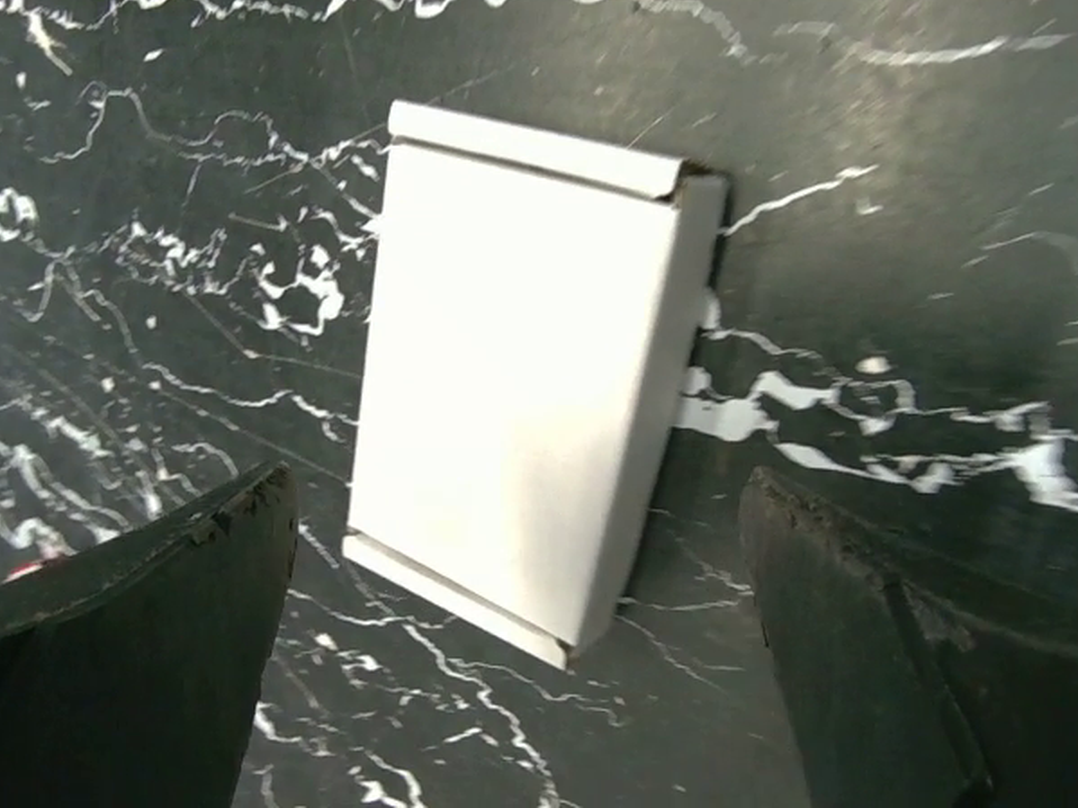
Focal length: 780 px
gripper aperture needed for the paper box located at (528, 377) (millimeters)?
Roughly 84 mm.
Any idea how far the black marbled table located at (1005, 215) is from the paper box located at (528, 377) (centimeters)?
Roughly 10.7 cm.
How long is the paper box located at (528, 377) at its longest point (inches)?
Roughly 5.1 in.
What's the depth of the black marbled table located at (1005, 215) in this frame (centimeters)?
Roughly 15.6 cm.
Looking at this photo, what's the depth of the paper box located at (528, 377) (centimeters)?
Roughly 19.0 cm.
